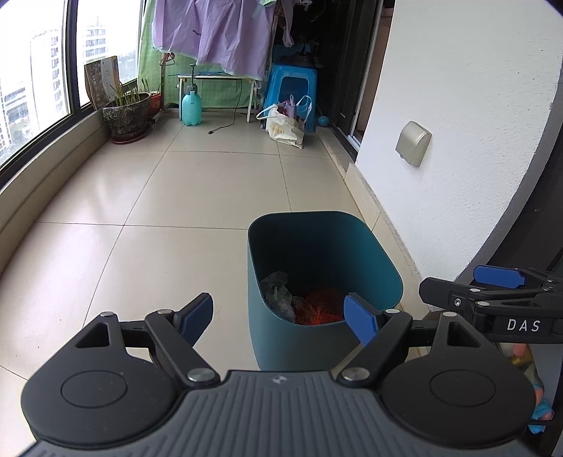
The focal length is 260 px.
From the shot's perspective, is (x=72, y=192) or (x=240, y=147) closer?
(x=72, y=192)

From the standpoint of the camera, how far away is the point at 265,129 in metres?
1.59

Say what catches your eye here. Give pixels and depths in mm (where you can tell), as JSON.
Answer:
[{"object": "orange net", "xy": [321, 310]}, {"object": "blue stool", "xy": [291, 88], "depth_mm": 1488}, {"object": "white bag", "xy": [284, 126], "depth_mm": 1366}, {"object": "plant pot", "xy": [126, 115], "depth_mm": 1173}, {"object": "teal trash bin", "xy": [267, 337]}, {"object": "grey socket cover", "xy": [413, 141], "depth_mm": 630}]

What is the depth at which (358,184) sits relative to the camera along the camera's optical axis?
1040mm

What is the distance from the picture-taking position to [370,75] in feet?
4.15

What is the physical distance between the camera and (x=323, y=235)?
0.53m

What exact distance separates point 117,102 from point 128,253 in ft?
3.84

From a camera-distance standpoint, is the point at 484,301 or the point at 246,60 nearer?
the point at 484,301

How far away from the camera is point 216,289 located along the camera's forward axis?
67.3 cm

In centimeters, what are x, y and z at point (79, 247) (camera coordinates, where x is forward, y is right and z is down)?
(68.1, -67.6, 5.2)

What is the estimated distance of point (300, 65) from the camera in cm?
145.9

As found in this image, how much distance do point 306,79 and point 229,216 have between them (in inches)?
44.27

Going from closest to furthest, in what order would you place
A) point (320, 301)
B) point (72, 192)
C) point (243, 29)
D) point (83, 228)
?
point (320, 301)
point (83, 228)
point (72, 192)
point (243, 29)

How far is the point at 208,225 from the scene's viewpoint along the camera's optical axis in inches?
33.58

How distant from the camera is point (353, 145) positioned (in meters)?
1.38

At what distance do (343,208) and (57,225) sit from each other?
115.3 centimetres

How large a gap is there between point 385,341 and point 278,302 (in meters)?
0.39

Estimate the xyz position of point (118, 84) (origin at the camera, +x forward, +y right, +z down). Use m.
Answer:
(1.353, -1.147, -1.037)
